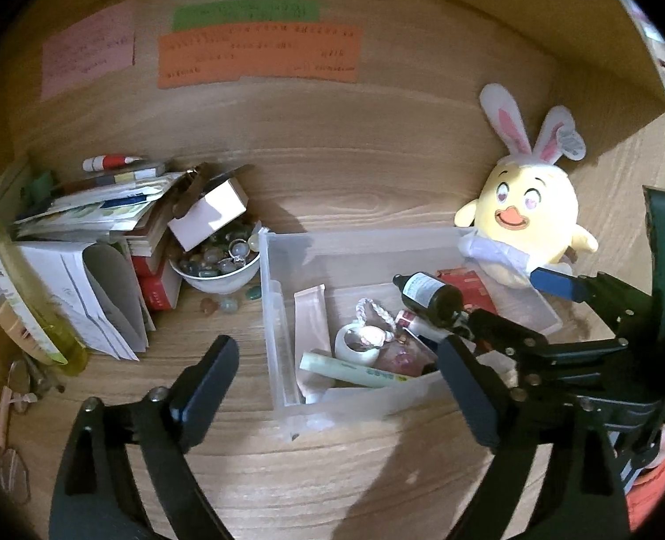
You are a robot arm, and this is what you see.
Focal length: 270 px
[INFO] distance camera to the point at (171, 154) (mm): 238
[INFO] the point at (455, 128) vs the point at (269, 282) farther: point at (455, 128)
[INFO] depth reading for the point at (235, 108) (mm): 228
[INFO] closer to camera (the point at (209, 294) vs the point at (413, 477)): point at (413, 477)
[INFO] depth of the point at (292, 260) (mm): 264
